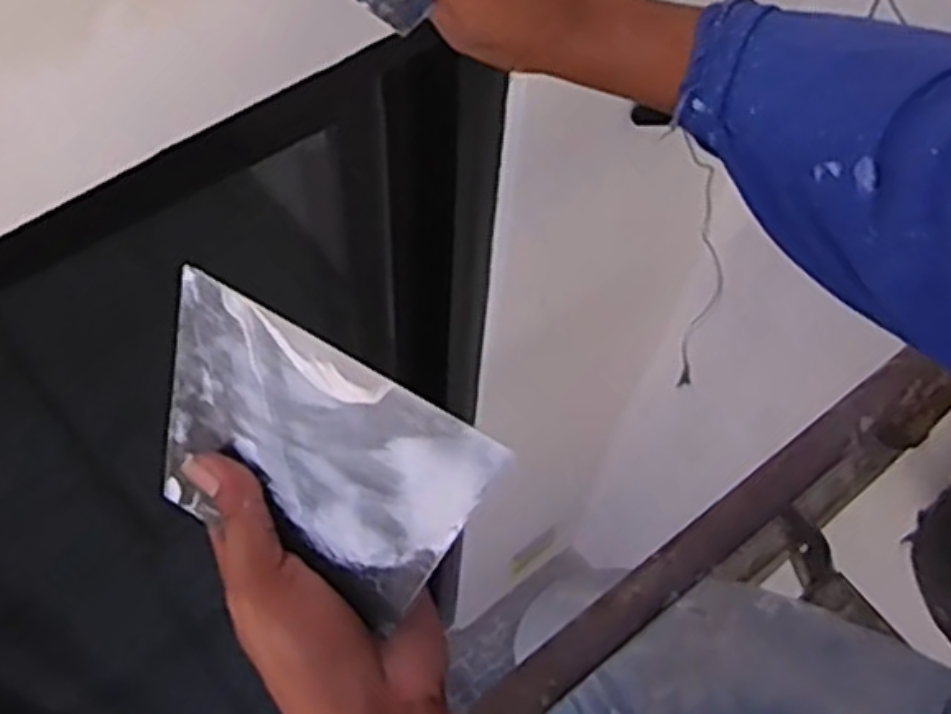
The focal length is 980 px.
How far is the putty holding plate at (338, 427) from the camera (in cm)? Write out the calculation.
Opposite edges: (182, 266), (504, 467)
Actual size ~ 14.8 cm
Size in pixels = sqrt((504 - 182)**2 + (467 - 266)**2) = 380 px
Depth = focal length * actual size / size in pixels = 980 * 14.8 / 380 = 38.2 cm
